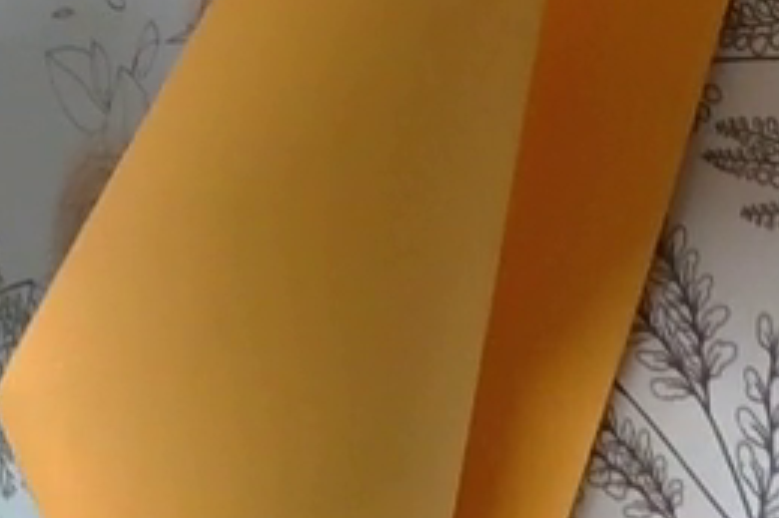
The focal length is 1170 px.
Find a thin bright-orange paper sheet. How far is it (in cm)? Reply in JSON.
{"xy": [310, 375], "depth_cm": 11.8}
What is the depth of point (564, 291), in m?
0.14
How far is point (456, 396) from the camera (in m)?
0.12
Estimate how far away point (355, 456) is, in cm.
11.9
